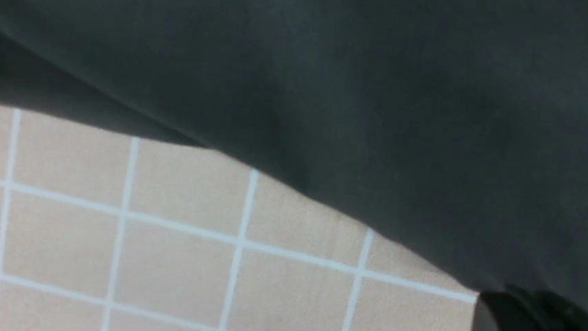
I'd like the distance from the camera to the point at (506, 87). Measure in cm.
17.6

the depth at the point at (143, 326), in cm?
20.4

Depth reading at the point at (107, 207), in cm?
19.4

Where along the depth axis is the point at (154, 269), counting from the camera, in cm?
19.7

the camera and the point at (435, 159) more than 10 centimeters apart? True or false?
true

